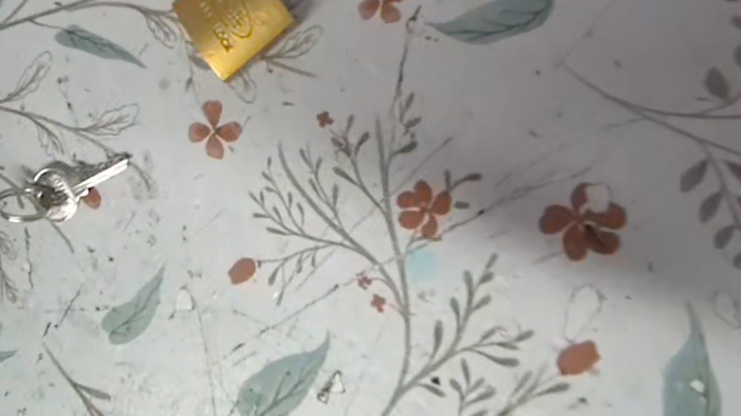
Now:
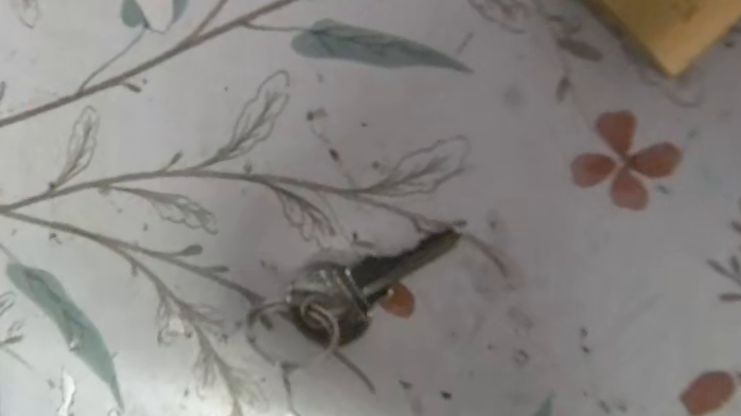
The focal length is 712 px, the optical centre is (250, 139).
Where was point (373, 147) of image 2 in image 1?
[90, 104]
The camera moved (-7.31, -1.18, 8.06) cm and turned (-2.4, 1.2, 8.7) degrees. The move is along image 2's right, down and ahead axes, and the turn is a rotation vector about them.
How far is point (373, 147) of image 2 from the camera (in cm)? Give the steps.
Match in image 1: (90, 104)
Lens distortion: small
With the camera's turn undone = (90, 104) rotated by (2.4, -1.2, -8.7) degrees = (68, 100)
Shift in x = 68 - 373 = -305 px
Pixels from centre = 68 - 250 = -182 px
Depth = (focal length * move right - pixels from centre * move ahead) / shift = (712 * (-7.31) - (-182) * 8.06) / (-305) = (-5204.72 - (-1466.92)) / (-305) = -3737.8 / (-305) = 12.3 cm
